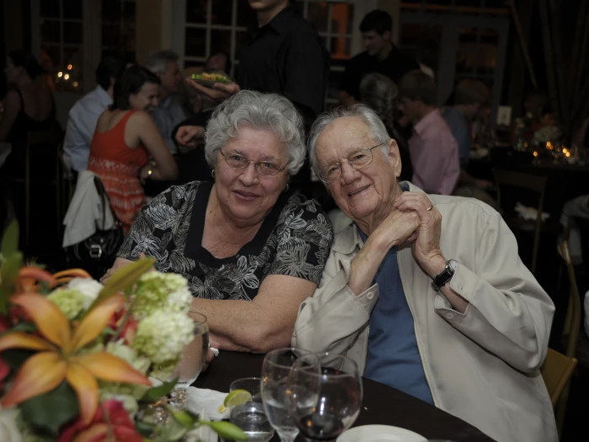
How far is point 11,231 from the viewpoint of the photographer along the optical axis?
0.85m

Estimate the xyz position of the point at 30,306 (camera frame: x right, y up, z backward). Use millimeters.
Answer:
(-290, -93, -748)

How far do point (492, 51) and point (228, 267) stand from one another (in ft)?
30.3

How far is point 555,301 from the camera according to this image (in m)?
5.22

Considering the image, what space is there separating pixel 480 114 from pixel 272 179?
21.1 feet

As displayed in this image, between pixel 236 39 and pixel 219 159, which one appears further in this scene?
pixel 236 39

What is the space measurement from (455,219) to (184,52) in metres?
6.82

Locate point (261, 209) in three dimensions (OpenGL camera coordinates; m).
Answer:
(-0.10, 0.03, -2.05)

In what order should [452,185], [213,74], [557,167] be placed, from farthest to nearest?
[557,167]
[452,185]
[213,74]

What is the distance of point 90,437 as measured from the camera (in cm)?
75

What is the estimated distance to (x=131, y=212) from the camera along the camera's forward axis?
4.23 m

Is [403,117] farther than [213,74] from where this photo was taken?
Yes

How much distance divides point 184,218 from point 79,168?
3.26 meters

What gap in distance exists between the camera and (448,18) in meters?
9.88

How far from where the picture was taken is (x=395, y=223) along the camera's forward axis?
1.80 m

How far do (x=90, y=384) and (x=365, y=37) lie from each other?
4.88 m

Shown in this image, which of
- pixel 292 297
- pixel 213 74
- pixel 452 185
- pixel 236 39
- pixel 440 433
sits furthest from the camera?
pixel 236 39

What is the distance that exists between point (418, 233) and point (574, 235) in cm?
479

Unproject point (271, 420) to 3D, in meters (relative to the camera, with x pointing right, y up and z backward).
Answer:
(-0.04, -0.31, -1.06)

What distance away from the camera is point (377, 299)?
187cm

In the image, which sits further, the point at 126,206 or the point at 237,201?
the point at 126,206

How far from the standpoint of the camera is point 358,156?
6.38ft

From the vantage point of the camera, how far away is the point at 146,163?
434cm
